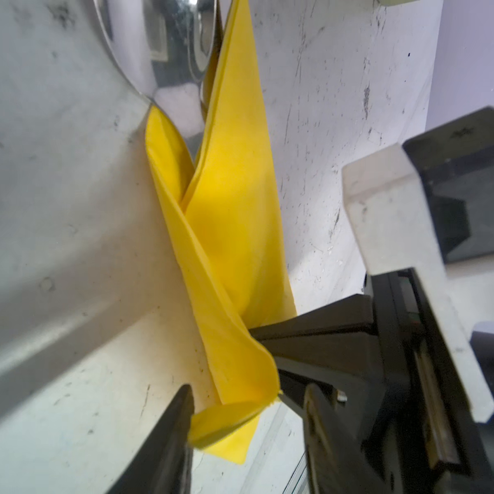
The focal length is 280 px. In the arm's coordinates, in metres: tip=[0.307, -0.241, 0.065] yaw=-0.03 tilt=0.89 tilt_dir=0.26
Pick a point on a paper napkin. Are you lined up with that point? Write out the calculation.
Paper napkin: at (231, 222)
Where the gripper would land if lowered vertically: (164, 345)
Gap right in the image: about 0.030 m
Gap up in the image: about 0.050 m
Image right, in the arm's axes = (cos(yaw), sin(yaw)) = (cos(-0.03), sin(-0.03)) = (1.000, -0.030)
Image up, in the arm's axes = (-sin(yaw), cos(yaw)) = (0.030, 1.000)
Move = gap right * image right + gap up * image up = 0.030 * (1.000, -0.030) + 0.050 * (0.030, 1.000) = (0.032, 0.049) m
New position = tip + move = (0.307, -0.241) + (0.032, 0.049) = (0.339, -0.192) m
Length of the move = sqrt(0.032^2 + 0.049^2) = 0.059 m
Lined up (within 0.02 m)? 0.059 >= 0.02, so no
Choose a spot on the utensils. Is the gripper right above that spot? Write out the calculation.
Utensils: at (164, 46)
Where the gripper would land if lowered vertically: (164, 345)
Gap right in the image: about 0.000 m
Gap up in the image: about 0.108 m
Image right, in the arm's axes = (cos(yaw), sin(yaw)) = (cos(-0.03), sin(-0.03)) = (1.000, -0.030)
Image up, in the arm's axes = (-sin(yaw), cos(yaw)) = (0.030, 1.000)
Move = gap right * image right + gap up * image up = 0.000 * (1.000, -0.030) + 0.108 * (0.030, 1.000) = (0.003, 0.108) m
New position = tip + move = (0.307, -0.241) + (0.003, 0.108) = (0.310, -0.133) m
Length of the move = sqrt(0.003^2 + 0.108^2) = 0.108 m
Lined up (within 0.02 m)? 0.108 >= 0.02, so no
